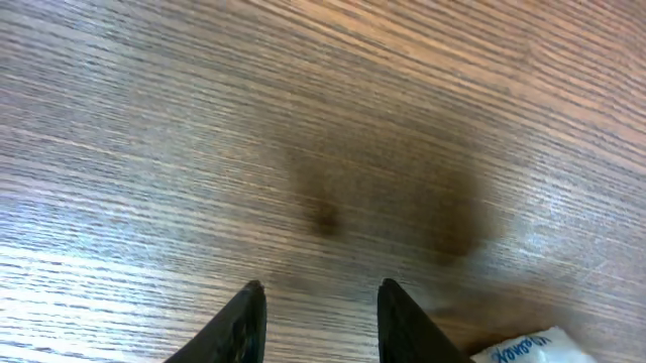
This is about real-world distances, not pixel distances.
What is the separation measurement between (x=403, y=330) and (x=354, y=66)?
82 millimetres

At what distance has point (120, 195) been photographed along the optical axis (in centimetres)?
10.2

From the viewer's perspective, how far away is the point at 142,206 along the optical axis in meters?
0.103

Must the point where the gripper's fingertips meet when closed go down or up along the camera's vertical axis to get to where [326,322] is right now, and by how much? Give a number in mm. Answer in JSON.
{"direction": "down", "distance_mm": 18}

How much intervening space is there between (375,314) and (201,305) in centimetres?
6.3

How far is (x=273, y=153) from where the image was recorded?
0.109 meters

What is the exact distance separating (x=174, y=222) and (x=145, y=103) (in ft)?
0.125

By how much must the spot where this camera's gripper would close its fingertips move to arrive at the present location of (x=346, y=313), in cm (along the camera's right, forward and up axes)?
(0.9, 2.6, -1.5)

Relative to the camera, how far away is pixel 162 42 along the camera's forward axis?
0.322 ft

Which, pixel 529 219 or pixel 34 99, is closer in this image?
pixel 34 99

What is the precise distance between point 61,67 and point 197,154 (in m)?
0.045

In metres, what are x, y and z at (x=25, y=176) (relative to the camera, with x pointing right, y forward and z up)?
(-0.089, 0.096, 0.002)

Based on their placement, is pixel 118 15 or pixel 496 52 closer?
pixel 118 15

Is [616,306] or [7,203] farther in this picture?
[616,306]

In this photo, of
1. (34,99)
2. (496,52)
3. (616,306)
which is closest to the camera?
(34,99)

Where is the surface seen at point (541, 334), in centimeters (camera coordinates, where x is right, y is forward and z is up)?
(9.2, 13.7, -6.4)

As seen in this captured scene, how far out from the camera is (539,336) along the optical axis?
0.443 feet

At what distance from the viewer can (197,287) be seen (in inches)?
4.33

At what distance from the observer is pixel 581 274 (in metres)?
0.139

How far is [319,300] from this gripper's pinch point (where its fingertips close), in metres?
0.025

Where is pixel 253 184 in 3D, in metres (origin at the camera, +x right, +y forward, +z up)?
(-0.023, 0.109, -0.001)

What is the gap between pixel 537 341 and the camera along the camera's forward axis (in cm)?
13.2

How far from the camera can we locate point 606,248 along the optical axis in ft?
0.458

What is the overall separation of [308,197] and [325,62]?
4.5 cm

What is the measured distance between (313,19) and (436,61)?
0.148 feet

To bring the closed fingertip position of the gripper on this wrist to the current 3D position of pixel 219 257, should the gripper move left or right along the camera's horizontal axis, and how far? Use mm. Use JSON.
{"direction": "left", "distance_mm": 34}

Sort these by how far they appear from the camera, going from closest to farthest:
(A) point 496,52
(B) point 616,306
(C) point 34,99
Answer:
(C) point 34,99, (A) point 496,52, (B) point 616,306
